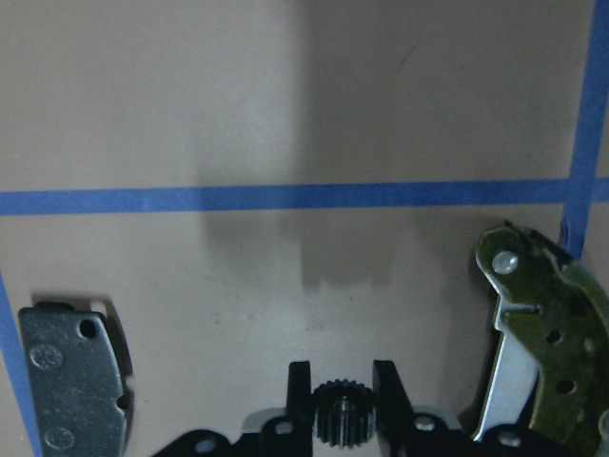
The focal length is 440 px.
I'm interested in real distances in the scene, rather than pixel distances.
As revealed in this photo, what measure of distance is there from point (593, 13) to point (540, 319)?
11.1 centimetres

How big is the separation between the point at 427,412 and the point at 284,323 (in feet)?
0.283

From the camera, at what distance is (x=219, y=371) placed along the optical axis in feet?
0.662

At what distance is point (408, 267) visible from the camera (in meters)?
0.183

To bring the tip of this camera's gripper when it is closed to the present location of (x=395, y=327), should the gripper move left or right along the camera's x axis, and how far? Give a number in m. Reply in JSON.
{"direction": "right", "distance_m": 0.026}

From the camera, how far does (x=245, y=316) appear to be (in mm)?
192

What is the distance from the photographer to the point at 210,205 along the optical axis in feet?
0.573

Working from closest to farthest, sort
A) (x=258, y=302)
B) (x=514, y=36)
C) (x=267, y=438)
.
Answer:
(x=267, y=438) < (x=514, y=36) < (x=258, y=302)

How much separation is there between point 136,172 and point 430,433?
13.5 cm

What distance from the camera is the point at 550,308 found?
0.169 meters

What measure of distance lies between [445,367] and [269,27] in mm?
159

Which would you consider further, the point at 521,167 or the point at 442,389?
the point at 442,389

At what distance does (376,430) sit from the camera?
142mm

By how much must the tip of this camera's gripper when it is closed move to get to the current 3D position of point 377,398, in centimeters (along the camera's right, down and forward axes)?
(1.1, -0.1, -1.2)

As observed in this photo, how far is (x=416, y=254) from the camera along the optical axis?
0.593 feet

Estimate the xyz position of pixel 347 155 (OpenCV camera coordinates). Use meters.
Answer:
(0.015, -0.028, 0.167)

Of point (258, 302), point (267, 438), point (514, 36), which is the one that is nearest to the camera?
point (267, 438)

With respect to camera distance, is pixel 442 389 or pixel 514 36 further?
pixel 442 389

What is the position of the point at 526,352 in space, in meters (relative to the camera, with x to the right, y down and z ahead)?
(0.089, 0.050, 0.179)

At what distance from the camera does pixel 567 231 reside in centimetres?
17.7

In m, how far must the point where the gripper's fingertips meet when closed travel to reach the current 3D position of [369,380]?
0.047

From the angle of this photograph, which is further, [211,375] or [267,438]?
[211,375]

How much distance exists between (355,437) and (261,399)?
0.074 m

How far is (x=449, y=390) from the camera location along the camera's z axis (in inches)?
8.01

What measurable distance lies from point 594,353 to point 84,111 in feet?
0.707

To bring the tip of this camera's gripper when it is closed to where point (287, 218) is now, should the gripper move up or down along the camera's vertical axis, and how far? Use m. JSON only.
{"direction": "up", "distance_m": 0.062}

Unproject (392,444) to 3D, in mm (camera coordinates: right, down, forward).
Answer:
(23, 58, 120)
